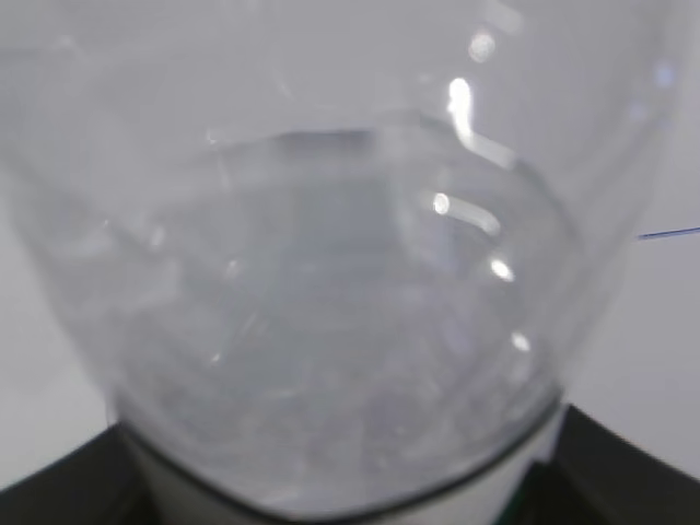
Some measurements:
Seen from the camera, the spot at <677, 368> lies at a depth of 27.3 cm.
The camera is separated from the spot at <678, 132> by 33.4 cm.
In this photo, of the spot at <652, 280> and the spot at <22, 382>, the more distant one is the spot at <22, 382>.
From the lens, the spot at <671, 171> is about 32.7 cm away.
